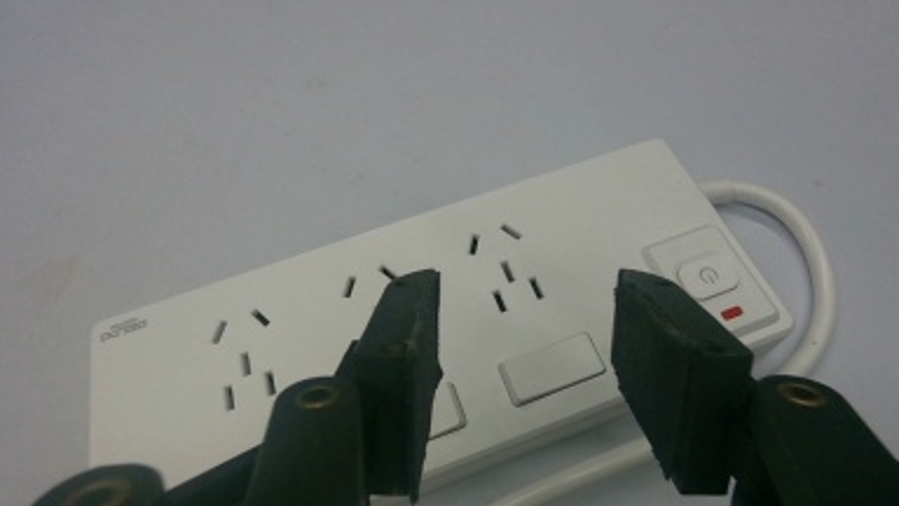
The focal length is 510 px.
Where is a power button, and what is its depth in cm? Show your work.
Position in the image: (708, 275)
Opposite edges: (702, 259), (714, 294)
Size in pixels = √((714 - 702)² + (294 - 259)²) = 37 px
Real size ≈ 1.2 cm
Distance from the camera = focal length × real size / size in pixels = 510 × 1.2 / 37 = 16.5 cm
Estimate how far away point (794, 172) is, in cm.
21.2
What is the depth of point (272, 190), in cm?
22.3
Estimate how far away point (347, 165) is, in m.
0.228
